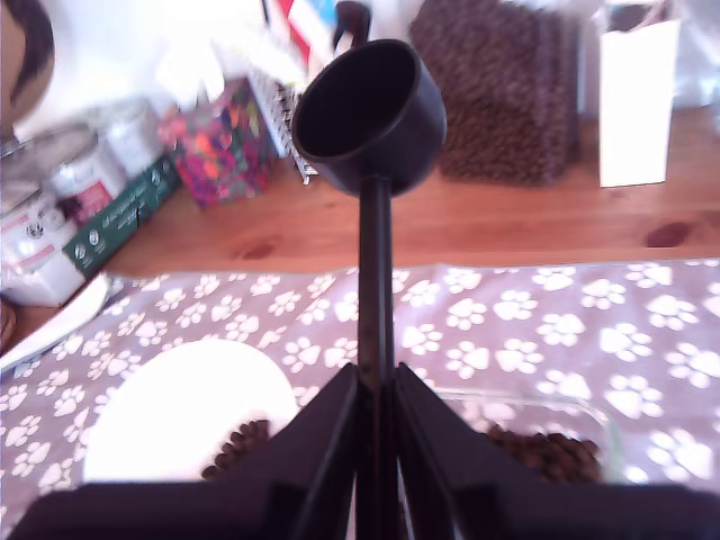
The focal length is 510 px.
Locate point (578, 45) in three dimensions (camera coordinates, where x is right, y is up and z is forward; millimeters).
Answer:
(192, 206, 465)

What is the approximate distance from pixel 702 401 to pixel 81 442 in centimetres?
45.5

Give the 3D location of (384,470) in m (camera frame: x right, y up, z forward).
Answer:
(0.003, -0.042, 0.108)

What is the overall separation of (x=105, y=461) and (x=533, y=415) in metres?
0.270

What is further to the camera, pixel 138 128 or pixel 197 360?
pixel 138 128

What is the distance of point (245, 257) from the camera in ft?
1.907

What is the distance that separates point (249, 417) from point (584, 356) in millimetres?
234

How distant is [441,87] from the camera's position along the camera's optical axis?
50.2 cm

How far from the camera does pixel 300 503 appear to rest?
73 mm

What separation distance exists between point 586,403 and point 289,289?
290 millimetres

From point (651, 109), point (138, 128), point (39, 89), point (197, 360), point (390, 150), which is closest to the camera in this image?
point (390, 150)

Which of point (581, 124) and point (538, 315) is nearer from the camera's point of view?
point (538, 315)

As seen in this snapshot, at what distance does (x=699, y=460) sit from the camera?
11.19 inches

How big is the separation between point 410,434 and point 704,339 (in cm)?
32.1

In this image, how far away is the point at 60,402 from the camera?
47.9 cm

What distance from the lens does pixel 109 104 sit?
0.760m

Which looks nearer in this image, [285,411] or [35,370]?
[285,411]

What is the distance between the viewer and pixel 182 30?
0.628 meters

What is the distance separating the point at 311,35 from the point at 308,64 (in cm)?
4.5

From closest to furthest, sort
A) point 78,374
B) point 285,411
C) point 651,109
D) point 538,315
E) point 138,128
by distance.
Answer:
point 285,411
point 538,315
point 651,109
point 78,374
point 138,128

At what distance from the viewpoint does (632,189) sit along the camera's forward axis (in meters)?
0.481

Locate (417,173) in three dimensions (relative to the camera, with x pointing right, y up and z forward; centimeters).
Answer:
(1.6, 3.1, 15.8)

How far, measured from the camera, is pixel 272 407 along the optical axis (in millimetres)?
326
